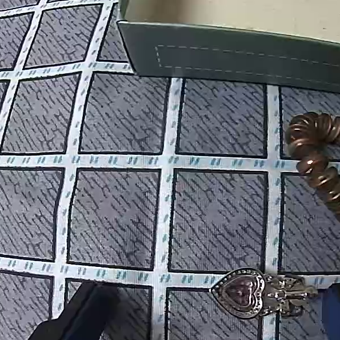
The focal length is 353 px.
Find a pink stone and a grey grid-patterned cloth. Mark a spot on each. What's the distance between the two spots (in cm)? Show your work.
Pink stone: at (261, 293), depth ≈ 12.0 cm
Grey grid-patterned cloth: at (107, 215), depth ≈ 12.5 cm
Gap across the image ≈ 6.2 cm
Depth gap = 12.5 − 12.0 = 0.5 cm
Straight-line distance = √(gap across the image² + depth gap²) = √(6.2² + 0.5²) = 6.2 cm
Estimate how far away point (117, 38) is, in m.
0.145
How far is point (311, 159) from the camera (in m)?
0.115
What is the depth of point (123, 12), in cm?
10.8
